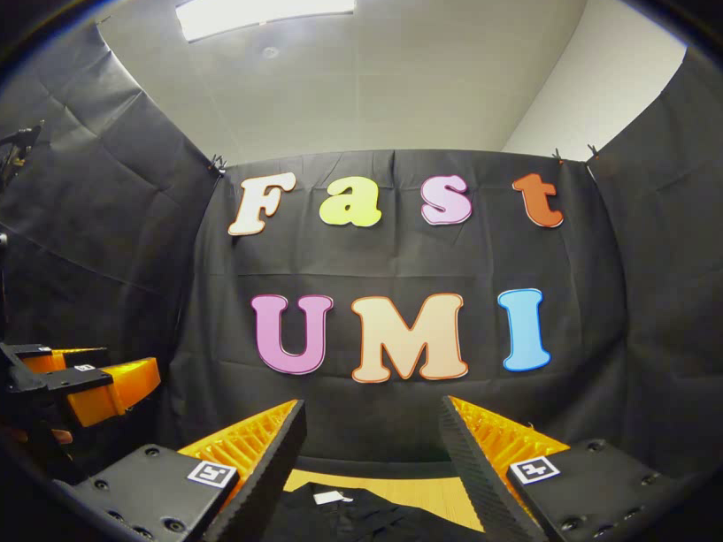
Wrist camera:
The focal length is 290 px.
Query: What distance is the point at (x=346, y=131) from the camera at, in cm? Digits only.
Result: 219
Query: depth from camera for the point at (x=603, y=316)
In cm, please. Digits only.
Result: 73
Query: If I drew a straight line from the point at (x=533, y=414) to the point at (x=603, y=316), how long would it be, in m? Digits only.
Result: 0.44
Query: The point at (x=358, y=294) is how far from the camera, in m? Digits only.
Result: 0.93
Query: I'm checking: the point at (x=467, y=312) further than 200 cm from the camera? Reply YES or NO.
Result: NO
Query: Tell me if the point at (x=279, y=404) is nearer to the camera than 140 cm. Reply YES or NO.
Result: YES
